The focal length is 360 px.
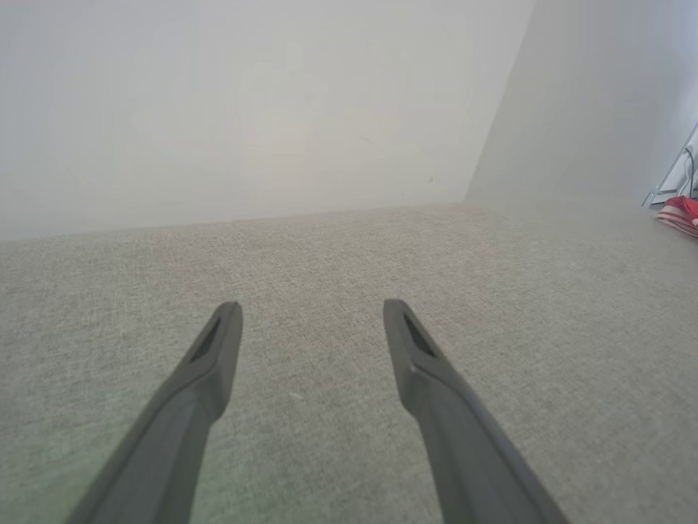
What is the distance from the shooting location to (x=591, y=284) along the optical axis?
0.251m

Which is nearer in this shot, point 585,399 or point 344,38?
point 585,399

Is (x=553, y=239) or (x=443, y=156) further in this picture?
(x=443, y=156)

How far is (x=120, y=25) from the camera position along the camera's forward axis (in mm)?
298

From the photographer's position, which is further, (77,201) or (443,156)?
(443,156)

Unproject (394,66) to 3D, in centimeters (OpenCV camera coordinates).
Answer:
(6.0, -26.1, 47.2)

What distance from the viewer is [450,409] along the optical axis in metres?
0.070

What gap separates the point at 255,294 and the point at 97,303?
83 millimetres

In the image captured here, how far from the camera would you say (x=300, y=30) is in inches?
15.35

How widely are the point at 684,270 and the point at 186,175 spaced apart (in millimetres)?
483

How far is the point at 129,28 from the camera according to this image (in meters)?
0.303

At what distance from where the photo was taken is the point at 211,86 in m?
0.371

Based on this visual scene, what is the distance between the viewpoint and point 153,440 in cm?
6.0

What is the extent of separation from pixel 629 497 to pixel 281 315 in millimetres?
155

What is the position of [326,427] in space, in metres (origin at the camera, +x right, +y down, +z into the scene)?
(-0.009, 0.062, 0.135)

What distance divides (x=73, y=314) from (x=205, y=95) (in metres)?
0.293

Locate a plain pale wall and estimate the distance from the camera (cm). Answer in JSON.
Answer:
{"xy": [145, 109], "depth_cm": 34.8}

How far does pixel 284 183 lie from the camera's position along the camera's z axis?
48.4cm
